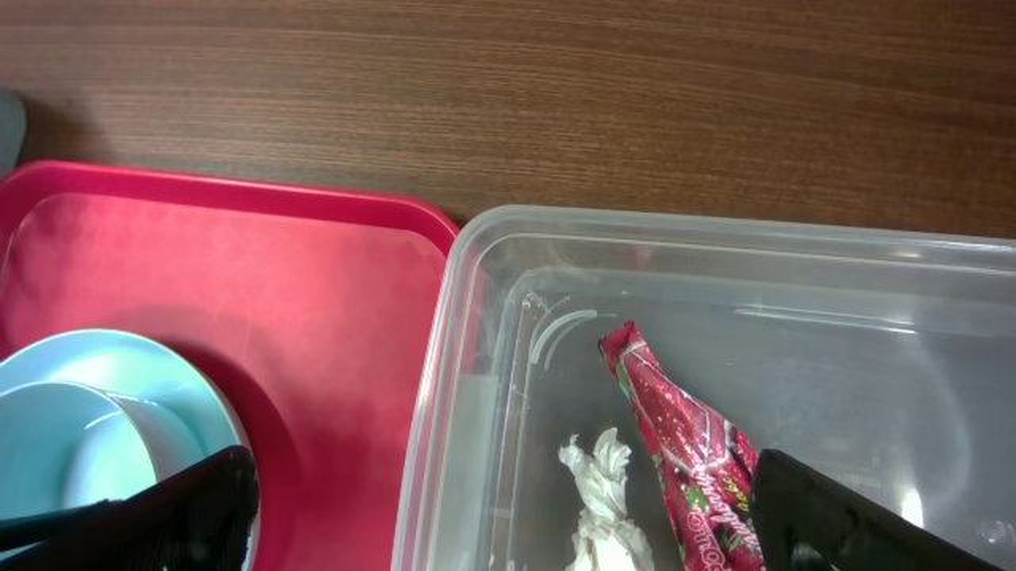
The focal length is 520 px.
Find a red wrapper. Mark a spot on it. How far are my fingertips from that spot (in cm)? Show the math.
Where the fingertips would meet: at (502, 472), depth ~ 9.5 cm
Red wrapper: at (704, 452), depth ~ 21.3 cm
Forward = object depth - fingertip depth = 21.3 - 9.5 = 11.8 cm
Right of the fingertips ~ 8.3 cm
Down from the fingertips ~ 3.5 cm
Distance = sqrt(forward**2 + right**2 + down**2) = sqrt(11.8**2 + 8.3**2 + 3.5**2) = 14.8 cm
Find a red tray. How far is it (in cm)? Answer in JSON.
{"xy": [273, 276], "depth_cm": 27.2}
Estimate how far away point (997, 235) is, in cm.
23.1
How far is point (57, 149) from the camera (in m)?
0.307
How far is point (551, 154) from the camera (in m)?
0.265
